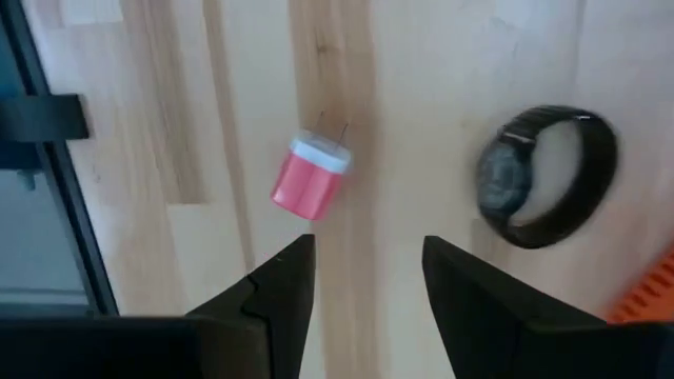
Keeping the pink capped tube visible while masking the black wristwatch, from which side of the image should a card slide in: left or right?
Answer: Right.
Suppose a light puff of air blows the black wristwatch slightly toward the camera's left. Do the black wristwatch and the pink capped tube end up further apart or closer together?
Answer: Closer together.
